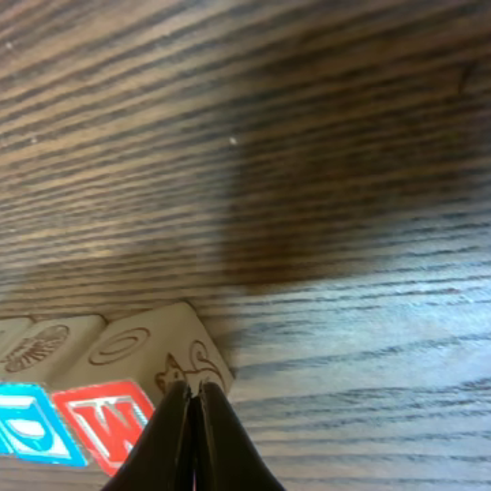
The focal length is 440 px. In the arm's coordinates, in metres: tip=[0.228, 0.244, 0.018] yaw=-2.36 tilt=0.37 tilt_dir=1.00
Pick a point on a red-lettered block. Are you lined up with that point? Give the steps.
Red-lettered block: pixel (107, 409)
Where the gripper would land: (229, 326)
Gap right in the image ~ -0.020 m
Gap up in the image ~ -0.008 m
Image right, in the arm's axes = (cos(yaw), sin(yaw)) = (cos(-2.36), sin(-2.36)) = (-0.710, -0.704)
Image up, in the arm's axes = (-sin(yaw), cos(yaw)) = (0.704, -0.710)
Move = gap right * image right + gap up * image up = -0.020 * (-0.710, -0.704) + (-0.008) * (0.704, -0.710) = (0.009, 0.020) m
Target = tip + move = (0.228, 0.244) + (0.009, 0.020) = (0.237, 0.264) m
Length of the move = sqrt(0.009**2 + 0.020**2) = 0.022 m
Lined up (within 0.02 m)? 0.022 >= 0.02, so no
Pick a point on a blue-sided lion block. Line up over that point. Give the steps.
Blue-sided lion block: pixel (15, 403)
Where the gripper would land: (229, 326)
Gap right in the image ~ -0.049 m
Gap up in the image ~ -0.017 m
Image right, in the arm's axes = (cos(yaw), sin(yaw)) = (cos(-2.36), sin(-2.36)) = (-0.710, -0.704)
Image up, in the arm's axes = (-sin(yaw), cos(yaw)) = (0.704, -0.710)
Move = gap right * image right + gap up * image up = -0.049 * (-0.710, -0.704) + (-0.017) * (0.704, -0.710) = (0.023, 0.047) m
Target = tip + move = (0.228, 0.244) + (0.023, 0.047) = (0.251, 0.291) m
Length of the move = sqrt(0.023**2 + 0.047**2) = 0.052 m
Lined up before moving (within 0.02 m)? 0.052 >= 0.02, so no
